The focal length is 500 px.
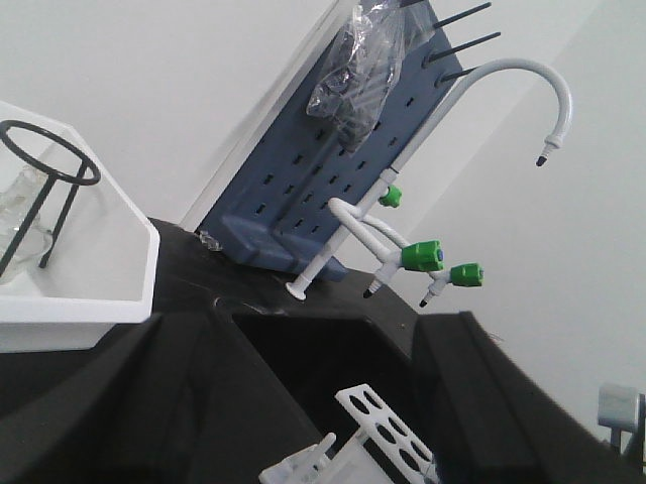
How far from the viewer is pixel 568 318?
124.3cm

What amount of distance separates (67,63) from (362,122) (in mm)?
444

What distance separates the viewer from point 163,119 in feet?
2.201

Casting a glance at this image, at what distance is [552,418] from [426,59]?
37.03 inches

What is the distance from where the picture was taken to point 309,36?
750mm

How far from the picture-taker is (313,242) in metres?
1.076

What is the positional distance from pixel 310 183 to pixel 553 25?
2.603 ft

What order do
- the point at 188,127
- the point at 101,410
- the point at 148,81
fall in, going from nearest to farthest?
1. the point at 101,410
2. the point at 148,81
3. the point at 188,127

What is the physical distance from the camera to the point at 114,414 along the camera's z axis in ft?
0.269

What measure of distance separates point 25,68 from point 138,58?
0.123 metres

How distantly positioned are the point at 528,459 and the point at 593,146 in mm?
1404

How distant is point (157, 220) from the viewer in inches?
30.42

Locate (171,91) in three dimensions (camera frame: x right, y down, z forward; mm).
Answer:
(-184, -168, 652)

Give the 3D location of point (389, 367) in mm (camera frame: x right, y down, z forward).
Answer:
(158, 304, 1022)

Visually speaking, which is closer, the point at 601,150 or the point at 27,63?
the point at 27,63

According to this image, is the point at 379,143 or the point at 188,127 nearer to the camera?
the point at 188,127

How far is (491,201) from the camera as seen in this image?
4.547 ft

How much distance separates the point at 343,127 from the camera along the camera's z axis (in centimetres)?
79.9

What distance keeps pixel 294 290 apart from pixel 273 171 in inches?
8.48

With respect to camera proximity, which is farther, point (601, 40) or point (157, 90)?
point (601, 40)

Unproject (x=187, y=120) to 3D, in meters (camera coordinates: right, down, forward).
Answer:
(-0.175, -0.139, 0.698)

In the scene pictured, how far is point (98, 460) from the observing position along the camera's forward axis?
0.075 meters

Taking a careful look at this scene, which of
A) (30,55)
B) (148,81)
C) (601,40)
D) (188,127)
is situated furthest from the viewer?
(601,40)
